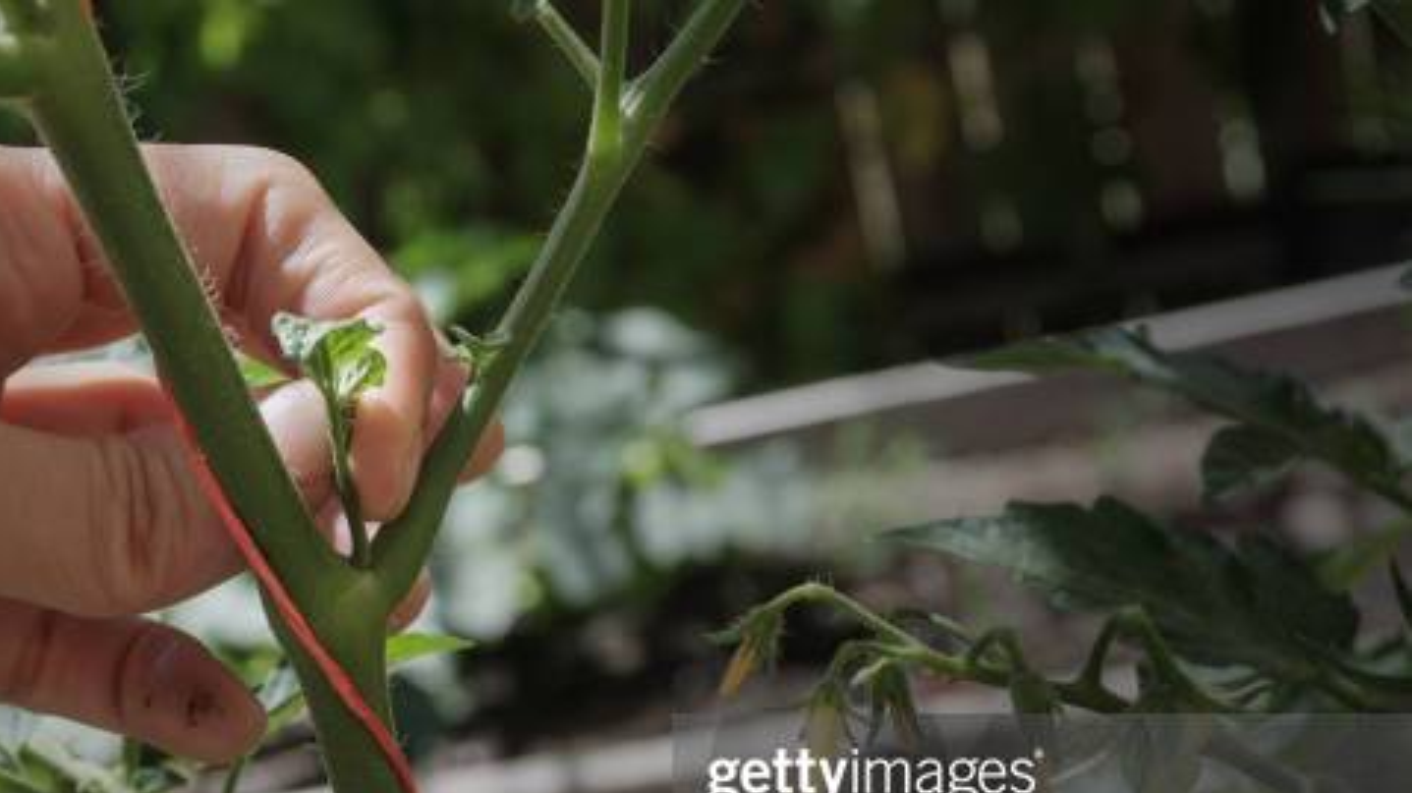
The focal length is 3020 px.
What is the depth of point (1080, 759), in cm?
50.4
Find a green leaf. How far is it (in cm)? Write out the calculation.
Location: (1159, 582)
Opposite edges: (894, 535), (1354, 635)
Size in pixels = √((1354 - 894)² + (635 - 535)²) = 471 px
Physical size ≈ 8.5 cm
Distance = focal length × physical size / size in pixels = 3020 × 8.5 / 471 = 54.5 cm
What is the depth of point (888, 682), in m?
0.49
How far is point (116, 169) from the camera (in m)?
0.46
